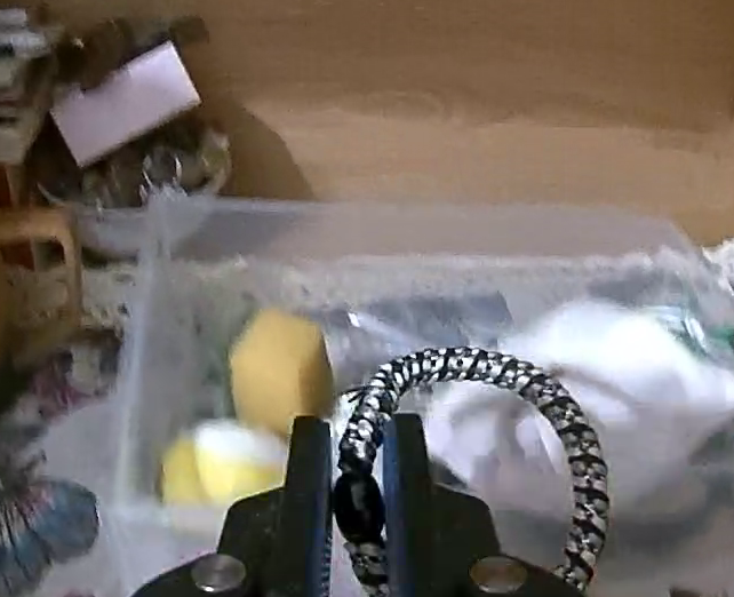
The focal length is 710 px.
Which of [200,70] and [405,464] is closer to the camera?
[405,464]

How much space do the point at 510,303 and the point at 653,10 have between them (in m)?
0.247

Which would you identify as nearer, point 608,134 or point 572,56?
point 572,56

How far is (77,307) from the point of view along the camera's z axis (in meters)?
0.262

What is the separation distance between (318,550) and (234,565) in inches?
0.47

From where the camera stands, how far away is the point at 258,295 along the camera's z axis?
1.150 feet

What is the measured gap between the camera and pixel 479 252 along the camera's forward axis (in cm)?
32.5

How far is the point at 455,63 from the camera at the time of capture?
0.431 meters

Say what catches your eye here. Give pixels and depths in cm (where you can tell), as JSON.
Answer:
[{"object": "clear plastic bin", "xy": [247, 238]}, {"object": "yellow sponge", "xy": [281, 358], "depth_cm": 22.6}, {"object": "black-and-white braided hair tie", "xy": [573, 438]}, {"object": "yellow ball", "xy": [213, 455], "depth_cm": 20.9}]

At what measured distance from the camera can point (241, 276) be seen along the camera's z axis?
0.350m

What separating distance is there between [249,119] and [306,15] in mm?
73

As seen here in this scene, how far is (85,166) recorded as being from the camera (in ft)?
1.077

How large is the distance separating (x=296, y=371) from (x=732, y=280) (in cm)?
33.1

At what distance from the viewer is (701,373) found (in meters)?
0.191

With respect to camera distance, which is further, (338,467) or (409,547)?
(338,467)

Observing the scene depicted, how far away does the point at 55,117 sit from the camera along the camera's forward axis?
310 mm

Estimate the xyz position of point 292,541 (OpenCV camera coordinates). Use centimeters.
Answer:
(-1.0, 3.4, 9.4)

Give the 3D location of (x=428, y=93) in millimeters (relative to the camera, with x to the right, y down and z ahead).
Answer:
(40, -132, 439)
